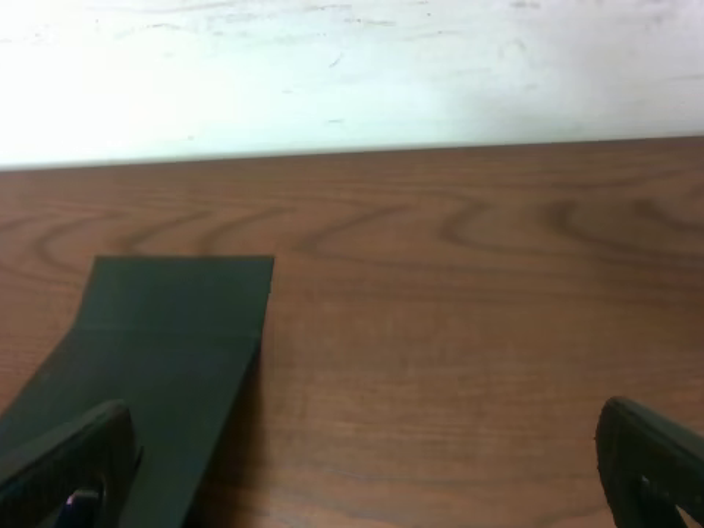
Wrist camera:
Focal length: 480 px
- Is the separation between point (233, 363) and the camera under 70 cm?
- Yes.
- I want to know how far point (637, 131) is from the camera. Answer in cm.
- Looks like 44.3 cm.
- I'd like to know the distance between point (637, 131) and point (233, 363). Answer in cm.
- Around 42.7 cm.
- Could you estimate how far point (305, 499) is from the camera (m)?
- Its depth is about 0.366 m.
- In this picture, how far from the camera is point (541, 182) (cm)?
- Depth: 43.4 cm.
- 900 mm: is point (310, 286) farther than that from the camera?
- No.
